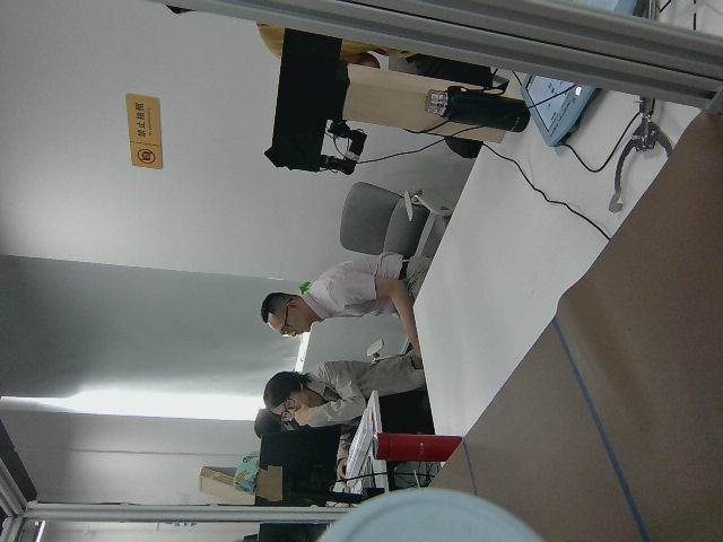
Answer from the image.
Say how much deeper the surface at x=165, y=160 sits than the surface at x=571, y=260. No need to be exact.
69 inches.
